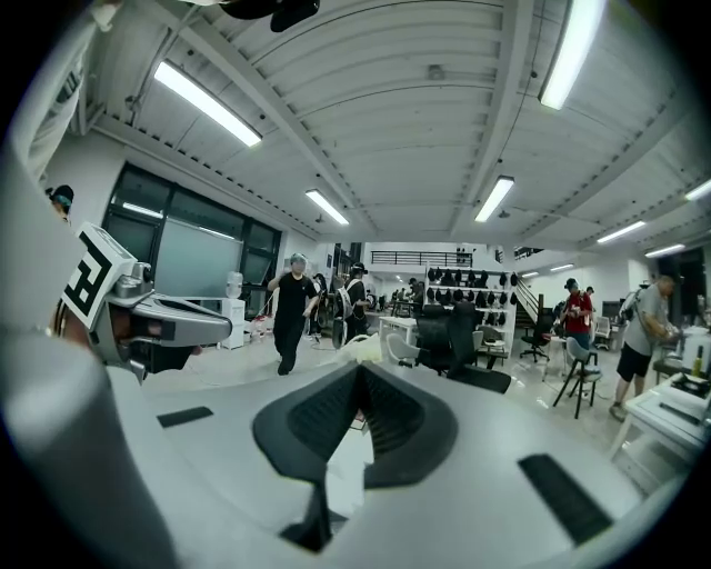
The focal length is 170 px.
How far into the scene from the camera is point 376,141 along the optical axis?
1.56 metres

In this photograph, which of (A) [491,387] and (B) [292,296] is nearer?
(A) [491,387]

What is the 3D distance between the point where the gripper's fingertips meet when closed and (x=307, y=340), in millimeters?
3712

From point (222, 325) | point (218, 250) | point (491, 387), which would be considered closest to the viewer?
point (222, 325)

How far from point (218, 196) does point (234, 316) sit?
2179 millimetres

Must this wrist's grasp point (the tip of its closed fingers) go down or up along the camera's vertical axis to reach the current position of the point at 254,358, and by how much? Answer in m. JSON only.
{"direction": "down", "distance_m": 1.172}

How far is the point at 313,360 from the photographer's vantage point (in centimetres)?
252.6

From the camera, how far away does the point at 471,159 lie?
1540 millimetres

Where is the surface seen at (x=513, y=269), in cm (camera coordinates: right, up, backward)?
(353.9, 24.5, -307.4)

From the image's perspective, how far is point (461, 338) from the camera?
58.18 inches

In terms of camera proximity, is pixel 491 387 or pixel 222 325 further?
pixel 491 387

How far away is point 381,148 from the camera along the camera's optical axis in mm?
1660

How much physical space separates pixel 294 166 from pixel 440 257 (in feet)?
19.12

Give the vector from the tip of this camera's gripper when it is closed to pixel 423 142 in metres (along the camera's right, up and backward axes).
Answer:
(0.706, 1.572, -1.375)

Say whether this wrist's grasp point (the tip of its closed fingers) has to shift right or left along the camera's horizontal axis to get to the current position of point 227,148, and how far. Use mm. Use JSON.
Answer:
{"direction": "left", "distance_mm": 1746}

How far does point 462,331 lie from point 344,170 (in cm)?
251.5

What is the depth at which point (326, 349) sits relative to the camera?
3.08m

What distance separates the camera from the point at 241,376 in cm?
168.6

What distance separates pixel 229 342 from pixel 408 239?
14.587ft

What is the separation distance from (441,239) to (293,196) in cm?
347.8

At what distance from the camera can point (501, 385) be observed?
1.05m

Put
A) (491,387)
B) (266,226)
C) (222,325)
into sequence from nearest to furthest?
(222,325), (491,387), (266,226)

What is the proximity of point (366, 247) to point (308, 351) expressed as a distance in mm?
4491

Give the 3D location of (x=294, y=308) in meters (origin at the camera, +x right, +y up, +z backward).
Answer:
(-0.822, -0.355, -2.006)

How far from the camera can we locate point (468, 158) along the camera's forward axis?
1.54m

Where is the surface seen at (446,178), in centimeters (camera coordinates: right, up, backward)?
(120.7, 143.8, -200.7)

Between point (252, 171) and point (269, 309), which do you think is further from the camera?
point (269, 309)
